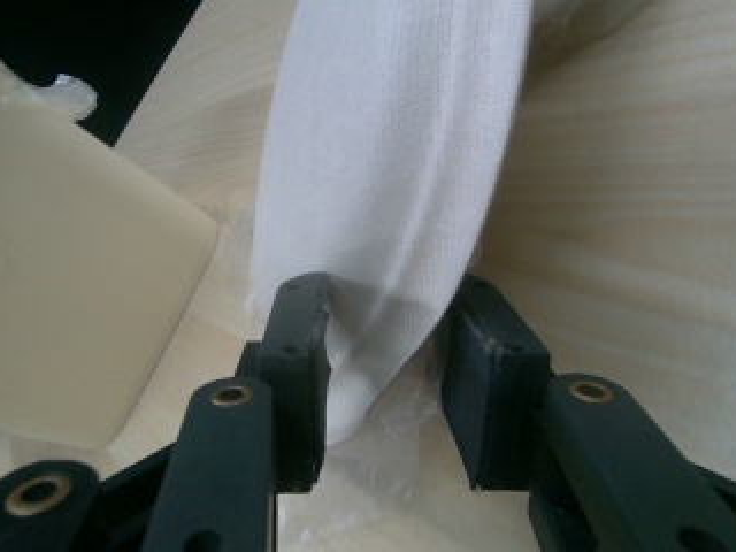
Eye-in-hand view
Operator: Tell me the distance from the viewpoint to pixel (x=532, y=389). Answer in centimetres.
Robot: Depth: 7.5 cm.
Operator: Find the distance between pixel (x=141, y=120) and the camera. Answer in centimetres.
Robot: 52.8 cm or so.
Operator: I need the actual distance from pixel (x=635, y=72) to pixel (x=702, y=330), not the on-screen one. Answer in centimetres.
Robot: ~8.0 cm
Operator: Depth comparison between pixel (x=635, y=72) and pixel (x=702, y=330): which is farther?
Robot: That would be pixel (x=635, y=72).
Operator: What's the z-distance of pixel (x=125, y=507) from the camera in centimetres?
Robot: The depth is 6.2 cm.
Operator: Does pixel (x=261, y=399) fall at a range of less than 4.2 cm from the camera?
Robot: no
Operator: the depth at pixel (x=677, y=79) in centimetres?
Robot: Roughly 13.8 cm.
